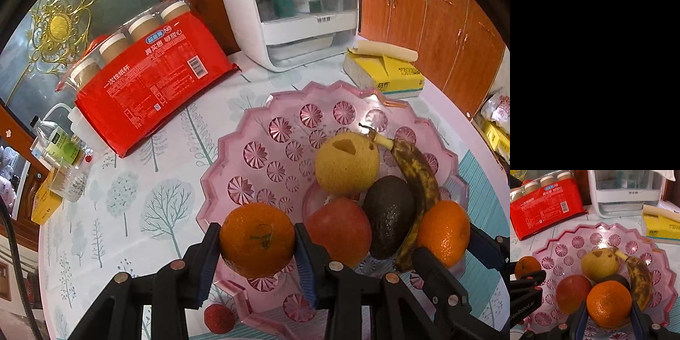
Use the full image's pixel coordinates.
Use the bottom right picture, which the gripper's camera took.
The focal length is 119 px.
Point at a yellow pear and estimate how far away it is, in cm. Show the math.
Pixel: (599, 266)
Endpoints: (582, 271), (618, 259)
Size in pixels = √((618 − 582)² + (271 − 259)²) = 38 px
Physical size ≈ 7.1 cm
Distance = focal length × physical size / size in pixels = 119 × 7.1 / 38 = 22.2 cm
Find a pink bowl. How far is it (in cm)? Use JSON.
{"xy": [600, 230], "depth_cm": 26.6}
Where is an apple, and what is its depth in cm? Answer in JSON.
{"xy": [573, 292], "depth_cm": 16.9}
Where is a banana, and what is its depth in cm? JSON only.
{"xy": [640, 283], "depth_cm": 17.7}
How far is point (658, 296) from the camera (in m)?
0.175
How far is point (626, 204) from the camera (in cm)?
36.7
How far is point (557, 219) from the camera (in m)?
0.380
